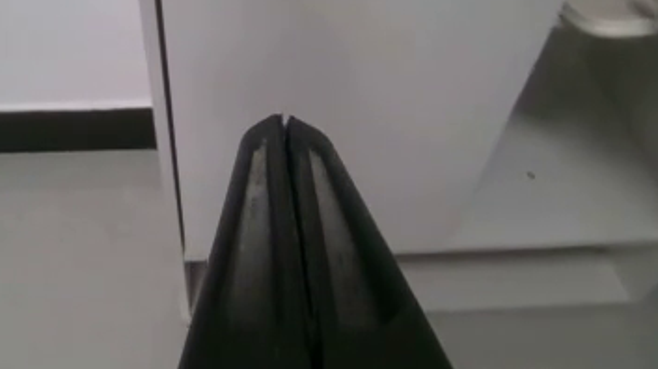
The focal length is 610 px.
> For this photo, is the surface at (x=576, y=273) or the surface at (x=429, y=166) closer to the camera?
surface at (x=429, y=166)
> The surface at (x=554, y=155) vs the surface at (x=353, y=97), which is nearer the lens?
surface at (x=353, y=97)
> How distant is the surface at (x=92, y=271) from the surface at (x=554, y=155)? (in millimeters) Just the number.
461
